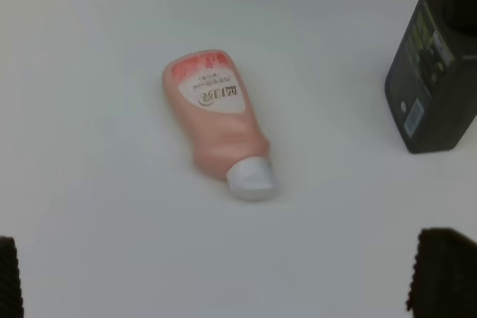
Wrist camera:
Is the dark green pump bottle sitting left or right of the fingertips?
right
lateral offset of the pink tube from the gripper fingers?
right 1cm
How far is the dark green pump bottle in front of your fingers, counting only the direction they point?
23cm
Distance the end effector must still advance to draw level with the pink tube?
26cm
